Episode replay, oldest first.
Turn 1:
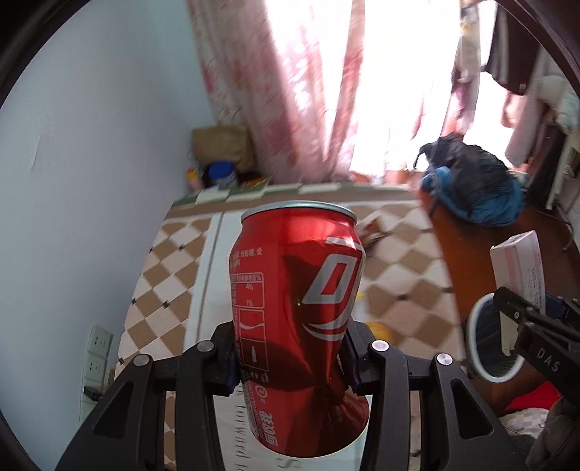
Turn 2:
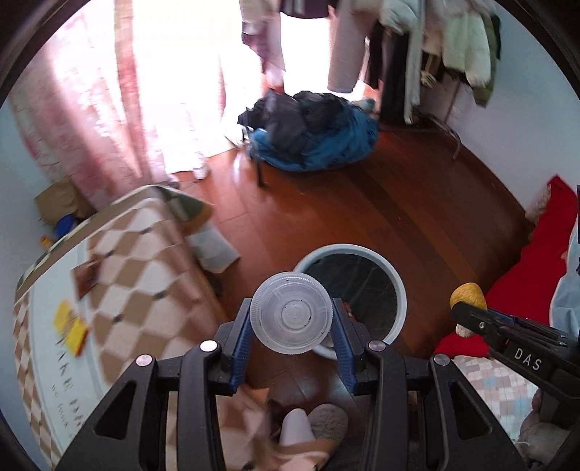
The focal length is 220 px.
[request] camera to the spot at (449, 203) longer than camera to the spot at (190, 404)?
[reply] Yes
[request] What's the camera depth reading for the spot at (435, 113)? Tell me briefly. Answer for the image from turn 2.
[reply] I'd estimate 119.7 cm.
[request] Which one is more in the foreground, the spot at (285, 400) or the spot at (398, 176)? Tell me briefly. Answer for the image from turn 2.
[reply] The spot at (285, 400) is nearer.
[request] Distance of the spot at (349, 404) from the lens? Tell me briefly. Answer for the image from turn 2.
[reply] I'd estimate 51.7 cm.
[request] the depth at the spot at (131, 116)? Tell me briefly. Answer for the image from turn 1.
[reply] I'd estimate 56.1 cm.
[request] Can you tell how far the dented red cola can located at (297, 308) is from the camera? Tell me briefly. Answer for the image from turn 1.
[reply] Around 7.3 cm.
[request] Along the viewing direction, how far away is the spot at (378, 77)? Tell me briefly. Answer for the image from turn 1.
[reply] Somewhere near 64.5 cm.
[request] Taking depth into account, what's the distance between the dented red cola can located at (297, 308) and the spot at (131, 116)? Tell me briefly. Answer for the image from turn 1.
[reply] ~92.0 cm
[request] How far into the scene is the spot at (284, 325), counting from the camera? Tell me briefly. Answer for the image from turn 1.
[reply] 7.3 cm or so.
